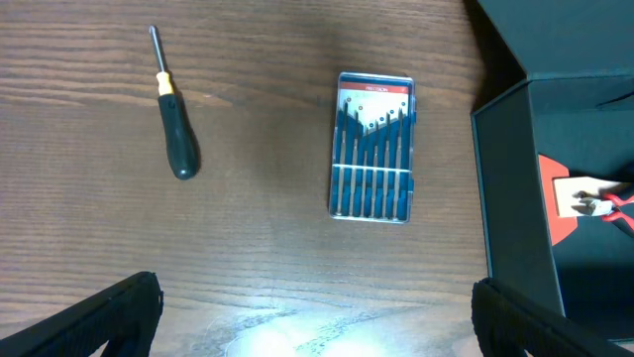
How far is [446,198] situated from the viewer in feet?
0.964

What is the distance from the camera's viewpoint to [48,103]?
29.2 cm

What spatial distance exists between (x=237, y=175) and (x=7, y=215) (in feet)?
0.663

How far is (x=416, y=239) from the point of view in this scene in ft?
0.947

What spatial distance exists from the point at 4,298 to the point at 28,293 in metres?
0.019

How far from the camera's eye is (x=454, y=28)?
0.314 meters

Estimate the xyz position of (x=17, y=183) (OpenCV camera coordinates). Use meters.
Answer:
(-0.268, 0.005, 0.282)

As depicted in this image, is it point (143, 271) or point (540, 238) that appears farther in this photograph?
point (143, 271)

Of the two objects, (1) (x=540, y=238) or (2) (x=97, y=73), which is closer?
(1) (x=540, y=238)

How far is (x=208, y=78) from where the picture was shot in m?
0.300

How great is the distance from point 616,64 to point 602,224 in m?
0.147

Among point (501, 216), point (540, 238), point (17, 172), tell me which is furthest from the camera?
point (17, 172)

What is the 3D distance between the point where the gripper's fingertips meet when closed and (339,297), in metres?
0.198

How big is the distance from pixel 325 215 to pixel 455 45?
20.8 centimetres

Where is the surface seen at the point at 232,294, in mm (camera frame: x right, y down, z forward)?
(-76, 99, 277)

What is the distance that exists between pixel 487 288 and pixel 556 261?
265 mm

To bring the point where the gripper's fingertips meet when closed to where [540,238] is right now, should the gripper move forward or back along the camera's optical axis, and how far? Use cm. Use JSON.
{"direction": "forward", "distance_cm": 12.3}

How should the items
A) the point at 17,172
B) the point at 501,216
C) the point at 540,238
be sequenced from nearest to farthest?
the point at 540,238 → the point at 501,216 → the point at 17,172

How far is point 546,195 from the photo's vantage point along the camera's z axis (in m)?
0.282

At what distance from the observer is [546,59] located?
23.2 cm

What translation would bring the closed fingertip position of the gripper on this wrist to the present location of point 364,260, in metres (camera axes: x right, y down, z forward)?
(0.040, 0.038, 0.190)

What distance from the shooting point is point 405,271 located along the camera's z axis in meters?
0.285

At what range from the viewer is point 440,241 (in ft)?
0.949

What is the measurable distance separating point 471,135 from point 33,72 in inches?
16.21

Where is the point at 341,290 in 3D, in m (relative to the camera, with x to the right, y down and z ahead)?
(0.019, 0.097, 0.281)

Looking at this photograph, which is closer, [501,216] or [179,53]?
[501,216]

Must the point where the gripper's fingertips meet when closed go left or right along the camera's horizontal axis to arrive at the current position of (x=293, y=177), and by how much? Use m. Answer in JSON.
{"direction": "left", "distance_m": 0.023}
